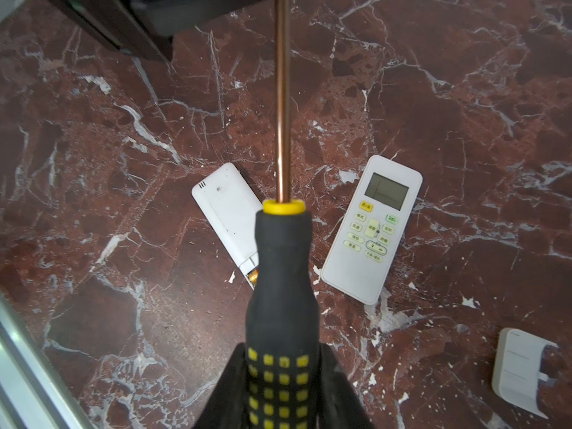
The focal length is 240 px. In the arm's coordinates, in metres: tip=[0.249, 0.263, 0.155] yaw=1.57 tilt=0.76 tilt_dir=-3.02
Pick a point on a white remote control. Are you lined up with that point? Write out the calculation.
White remote control: at (358, 261)
Spot straight below the gripper: (276, 354)
Offset right in the picture ~ 0.061 m
Offset up in the picture ~ 0.046 m
Picture right, in the arm's axes = (cos(yaw), sin(yaw)) = (cos(1.57), sin(1.57)) = (0.001, 1.000)
Picture up, in the arm's axes = (-sin(yaw), cos(yaw)) = (-1.000, 0.001)
Move = offset right * picture right + offset up * picture up = 0.061 * (0.001, 1.000) + 0.046 * (-1.000, 0.001) = (-0.046, 0.061) m
Target = tip + move = (0.249, 0.263) + (-0.046, 0.061) = (0.203, 0.324) m
Distance to move = sqrt((-0.046)**2 + 0.061**2) = 0.076 m
Lined up (within 0.02 m)? 0.076 >= 0.02, so no
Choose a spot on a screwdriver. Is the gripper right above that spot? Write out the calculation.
Screwdriver: at (277, 413)
Spot straight below the gripper: (276, 354)
Offset right in the picture ~ 0.003 m
Offset up in the picture ~ -0.011 m
Picture right, in the arm's axes = (cos(yaw), sin(yaw)) = (cos(1.57), sin(1.57)) = (0.001, 1.000)
Picture up, in the arm's axes = (-sin(yaw), cos(yaw)) = (-1.000, 0.001)
Move = offset right * picture right + offset up * picture up = 0.003 * (0.001, 1.000) + (-0.011) * (-1.000, 0.001) = (0.011, 0.003) m
Target = tip + move = (0.249, 0.263) + (0.011, 0.003) = (0.260, 0.266) m
Distance to move = sqrt(0.011**2 + 0.003**2) = 0.011 m
Lined up (within 0.02 m)? 0.011 < 0.02, so yes
